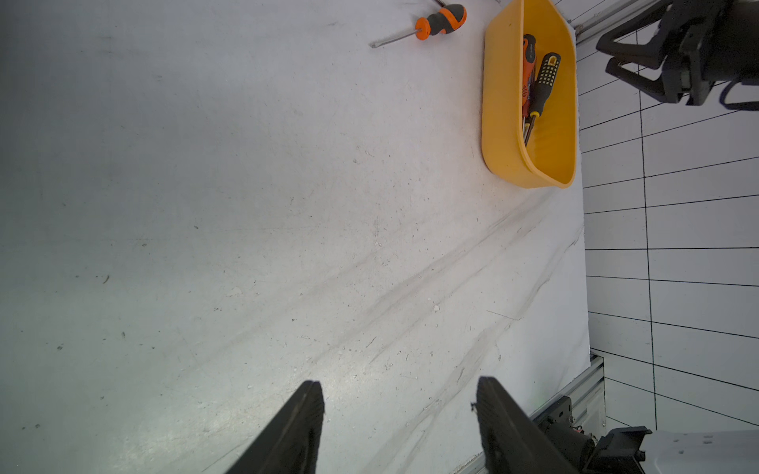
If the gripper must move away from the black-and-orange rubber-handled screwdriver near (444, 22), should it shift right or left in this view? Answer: left
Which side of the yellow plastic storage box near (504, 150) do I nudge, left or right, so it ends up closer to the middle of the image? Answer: right
